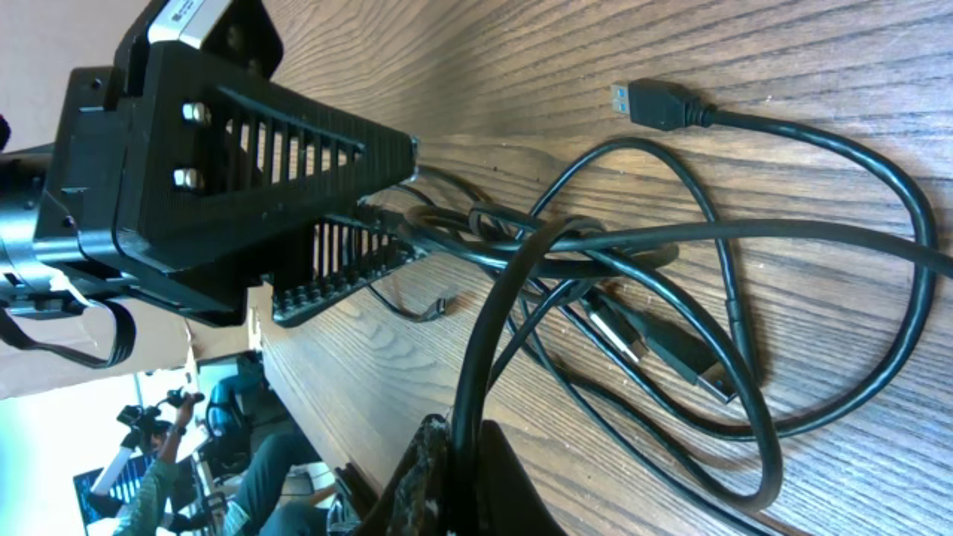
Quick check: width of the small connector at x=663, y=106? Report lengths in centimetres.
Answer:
About 1.6 cm across.
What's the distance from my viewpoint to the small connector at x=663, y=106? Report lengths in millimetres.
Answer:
I'd say 175 mm.
